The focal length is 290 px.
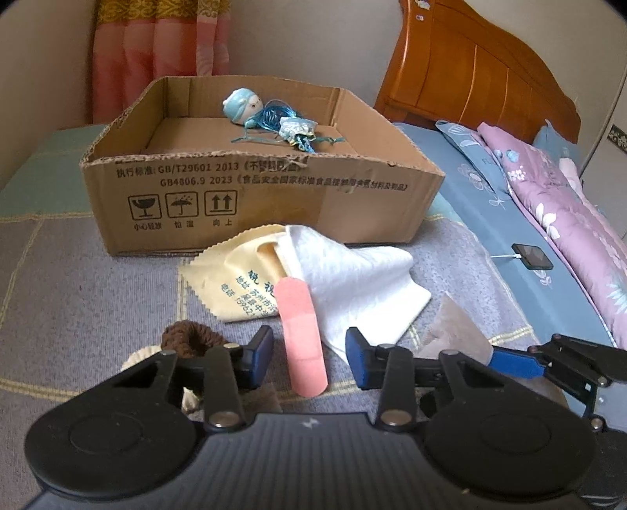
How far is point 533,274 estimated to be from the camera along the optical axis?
509mm

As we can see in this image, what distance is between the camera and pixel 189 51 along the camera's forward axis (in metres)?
0.468

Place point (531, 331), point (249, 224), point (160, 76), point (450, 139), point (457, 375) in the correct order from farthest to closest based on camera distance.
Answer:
point (450, 139) > point (160, 76) > point (531, 331) > point (249, 224) > point (457, 375)

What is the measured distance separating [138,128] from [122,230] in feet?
0.407

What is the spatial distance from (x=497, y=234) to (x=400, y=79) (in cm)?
64.2

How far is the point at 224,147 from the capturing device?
27.9 centimetres

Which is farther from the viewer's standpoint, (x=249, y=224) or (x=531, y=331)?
(x=531, y=331)

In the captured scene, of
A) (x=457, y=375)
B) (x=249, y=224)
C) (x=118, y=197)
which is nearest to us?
(x=457, y=375)

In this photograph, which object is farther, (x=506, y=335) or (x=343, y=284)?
(x=506, y=335)

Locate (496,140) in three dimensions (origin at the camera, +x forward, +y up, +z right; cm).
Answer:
(78.2, 41.9, 63.4)

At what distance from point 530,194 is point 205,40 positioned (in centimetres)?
97.4

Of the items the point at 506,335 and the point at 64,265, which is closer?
the point at 64,265

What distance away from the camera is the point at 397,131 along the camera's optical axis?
0.253 metres

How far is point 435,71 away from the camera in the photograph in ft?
2.758

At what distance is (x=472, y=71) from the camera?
0.868 meters

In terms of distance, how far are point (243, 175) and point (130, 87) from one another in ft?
1.819

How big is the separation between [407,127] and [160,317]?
1.038m

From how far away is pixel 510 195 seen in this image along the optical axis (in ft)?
2.546

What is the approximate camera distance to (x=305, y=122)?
30.6 cm

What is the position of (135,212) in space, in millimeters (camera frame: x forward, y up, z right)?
(153, 31, -107)

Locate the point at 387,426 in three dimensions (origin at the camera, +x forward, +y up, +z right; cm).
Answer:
(5.7, -3.7, 1.7)

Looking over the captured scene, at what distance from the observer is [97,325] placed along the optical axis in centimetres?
13.8

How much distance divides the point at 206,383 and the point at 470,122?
4.454 feet
